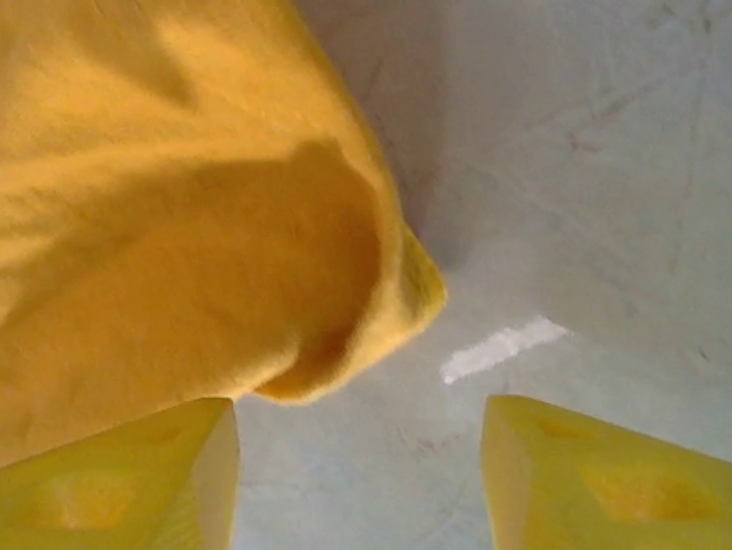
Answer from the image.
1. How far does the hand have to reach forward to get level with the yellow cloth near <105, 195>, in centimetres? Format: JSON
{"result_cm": 4.2}
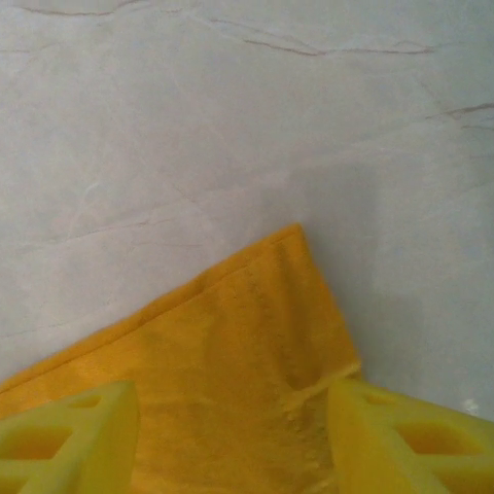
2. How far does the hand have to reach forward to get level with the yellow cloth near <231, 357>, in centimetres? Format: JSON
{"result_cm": 1.7}
